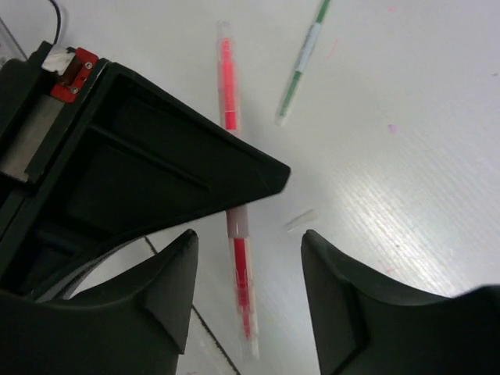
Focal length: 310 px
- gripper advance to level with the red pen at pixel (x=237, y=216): 0.6 cm.
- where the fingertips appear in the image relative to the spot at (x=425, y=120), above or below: Below.
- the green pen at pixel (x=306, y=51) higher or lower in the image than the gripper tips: Higher.
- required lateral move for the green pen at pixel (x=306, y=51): Right.
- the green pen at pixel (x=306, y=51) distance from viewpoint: 29.3 cm.
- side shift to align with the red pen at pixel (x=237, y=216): Left 0.6 cm.
